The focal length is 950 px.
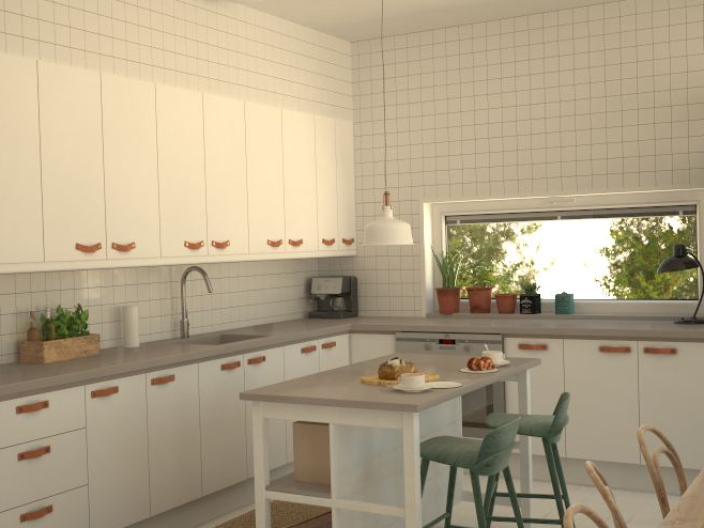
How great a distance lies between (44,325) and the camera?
4.48m

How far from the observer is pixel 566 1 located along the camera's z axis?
5.87 m

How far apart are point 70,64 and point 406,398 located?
2.26m

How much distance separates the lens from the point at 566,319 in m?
6.11

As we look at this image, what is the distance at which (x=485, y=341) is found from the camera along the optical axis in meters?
5.77

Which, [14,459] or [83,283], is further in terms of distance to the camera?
[83,283]

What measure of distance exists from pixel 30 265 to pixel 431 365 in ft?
6.26

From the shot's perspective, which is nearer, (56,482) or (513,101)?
(56,482)

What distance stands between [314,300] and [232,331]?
1.20m

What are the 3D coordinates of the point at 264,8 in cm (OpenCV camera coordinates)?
(-53, -155, 574)

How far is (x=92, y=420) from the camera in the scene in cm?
419

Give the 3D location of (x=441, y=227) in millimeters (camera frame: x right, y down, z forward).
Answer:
(624, -259, 6673)

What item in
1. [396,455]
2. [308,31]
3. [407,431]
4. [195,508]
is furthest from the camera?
[308,31]

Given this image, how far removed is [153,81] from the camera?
4.94 metres

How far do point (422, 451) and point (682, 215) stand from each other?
3046 millimetres

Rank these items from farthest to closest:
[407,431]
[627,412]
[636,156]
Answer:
[636,156]
[627,412]
[407,431]

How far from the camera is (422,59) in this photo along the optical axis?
6544 millimetres

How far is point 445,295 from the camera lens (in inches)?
255

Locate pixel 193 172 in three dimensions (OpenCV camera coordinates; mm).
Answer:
(-876, -504, 5200)

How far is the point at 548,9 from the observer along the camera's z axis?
6039 mm

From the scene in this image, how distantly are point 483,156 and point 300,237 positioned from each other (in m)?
1.34

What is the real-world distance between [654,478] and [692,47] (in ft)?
11.6

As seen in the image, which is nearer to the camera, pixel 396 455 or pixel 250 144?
pixel 396 455
